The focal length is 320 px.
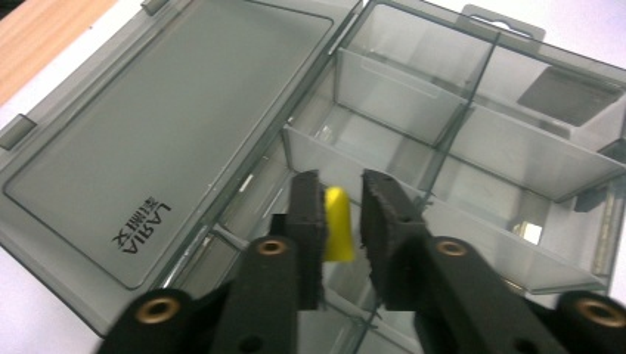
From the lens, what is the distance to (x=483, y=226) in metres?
0.12

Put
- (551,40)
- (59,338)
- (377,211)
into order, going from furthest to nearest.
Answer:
(551,40), (59,338), (377,211)

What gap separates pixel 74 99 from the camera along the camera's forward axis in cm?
19.3

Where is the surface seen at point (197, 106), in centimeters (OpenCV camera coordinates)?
(-6.9, -4.2, 18.9)

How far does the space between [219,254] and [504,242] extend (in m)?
0.12

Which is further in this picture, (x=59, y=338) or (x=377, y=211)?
(x=59, y=338)

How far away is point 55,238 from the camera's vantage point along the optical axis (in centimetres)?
15.5

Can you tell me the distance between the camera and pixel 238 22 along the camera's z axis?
21.6 centimetres

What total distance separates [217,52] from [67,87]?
94mm

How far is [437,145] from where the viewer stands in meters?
0.17

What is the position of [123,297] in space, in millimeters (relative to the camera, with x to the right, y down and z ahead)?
(-84, 53, 140)

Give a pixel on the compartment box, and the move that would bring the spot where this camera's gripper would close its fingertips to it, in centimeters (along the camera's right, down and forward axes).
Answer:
[473, 117], offset (6.1, -3.4, 2.8)

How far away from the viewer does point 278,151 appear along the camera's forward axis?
6.70 inches

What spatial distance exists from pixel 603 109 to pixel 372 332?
0.15m

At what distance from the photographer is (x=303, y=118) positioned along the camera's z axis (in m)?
0.18

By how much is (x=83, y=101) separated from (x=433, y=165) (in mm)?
207

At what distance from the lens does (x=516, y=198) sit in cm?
16.2

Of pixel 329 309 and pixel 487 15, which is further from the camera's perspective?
pixel 487 15
